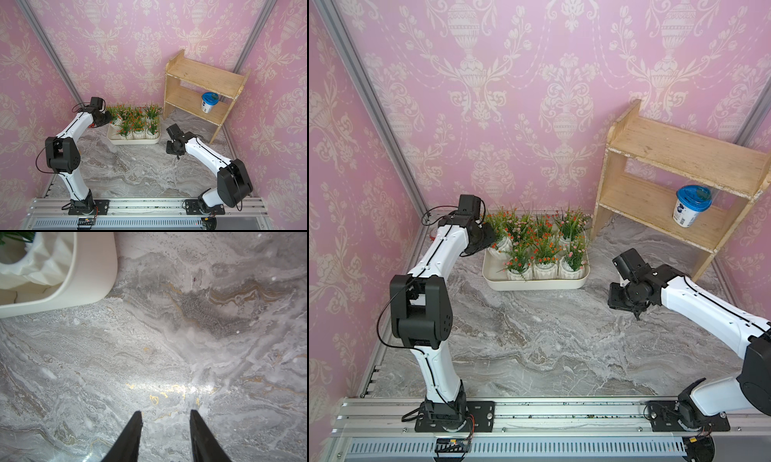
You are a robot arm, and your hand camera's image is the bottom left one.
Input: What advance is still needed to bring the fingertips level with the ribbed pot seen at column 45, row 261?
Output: That'd be 0.065 meters.
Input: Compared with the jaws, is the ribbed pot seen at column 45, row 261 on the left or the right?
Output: Easy: left.
